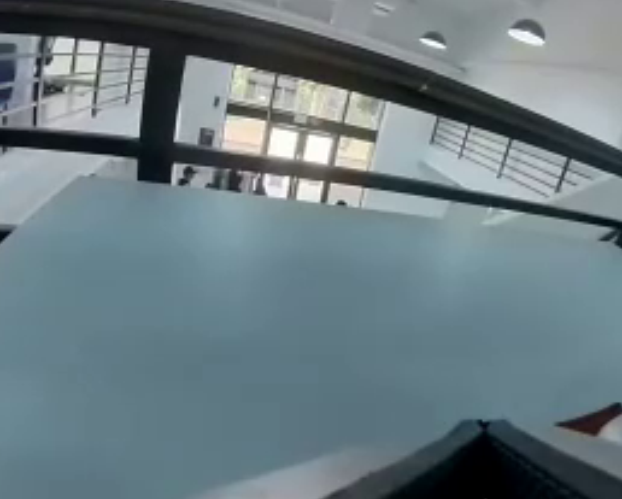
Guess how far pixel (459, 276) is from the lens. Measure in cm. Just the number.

44.8

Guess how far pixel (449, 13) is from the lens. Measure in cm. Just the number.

534.3

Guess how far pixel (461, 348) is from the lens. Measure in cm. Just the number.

30.6

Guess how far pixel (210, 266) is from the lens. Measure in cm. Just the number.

38.7

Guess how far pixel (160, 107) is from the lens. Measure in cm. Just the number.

61.3

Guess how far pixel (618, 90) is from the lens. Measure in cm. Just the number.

338.7

